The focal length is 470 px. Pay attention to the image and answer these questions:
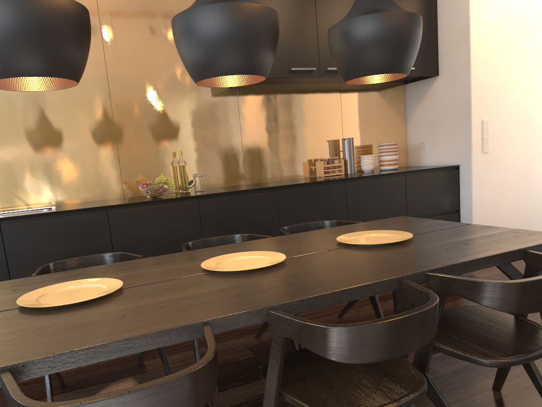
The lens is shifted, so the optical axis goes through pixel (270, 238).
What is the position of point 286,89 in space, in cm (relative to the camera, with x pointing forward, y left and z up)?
(431, -14, 137)

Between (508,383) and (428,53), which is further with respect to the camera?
(428,53)

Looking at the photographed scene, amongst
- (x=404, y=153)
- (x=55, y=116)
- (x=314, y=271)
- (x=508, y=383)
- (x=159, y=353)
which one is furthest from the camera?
(x=404, y=153)

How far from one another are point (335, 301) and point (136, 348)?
0.61m

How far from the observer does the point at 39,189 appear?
11.7 ft

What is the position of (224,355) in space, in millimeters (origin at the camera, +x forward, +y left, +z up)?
(2719, 272, -680)

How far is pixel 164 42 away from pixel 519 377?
135 inches

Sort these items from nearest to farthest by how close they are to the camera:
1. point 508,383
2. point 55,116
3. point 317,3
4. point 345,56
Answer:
point 345,56, point 508,383, point 55,116, point 317,3

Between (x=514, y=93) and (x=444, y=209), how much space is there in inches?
49.5

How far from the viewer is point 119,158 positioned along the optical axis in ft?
12.4

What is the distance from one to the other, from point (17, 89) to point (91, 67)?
217cm

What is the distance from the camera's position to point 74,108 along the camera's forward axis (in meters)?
3.59

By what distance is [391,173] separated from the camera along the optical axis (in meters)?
4.05

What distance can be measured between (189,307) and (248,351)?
4.61 ft

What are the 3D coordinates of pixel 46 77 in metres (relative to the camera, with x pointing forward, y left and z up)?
(1.71, 0.82, 0.59)

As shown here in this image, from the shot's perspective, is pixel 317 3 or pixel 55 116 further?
pixel 317 3

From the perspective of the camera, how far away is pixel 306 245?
2237mm

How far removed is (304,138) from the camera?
175 inches

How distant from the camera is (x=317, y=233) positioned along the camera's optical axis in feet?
8.32

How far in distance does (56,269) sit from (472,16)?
3881 millimetres

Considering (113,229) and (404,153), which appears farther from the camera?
(404,153)

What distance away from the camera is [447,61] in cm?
432

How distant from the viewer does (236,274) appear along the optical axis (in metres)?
1.79
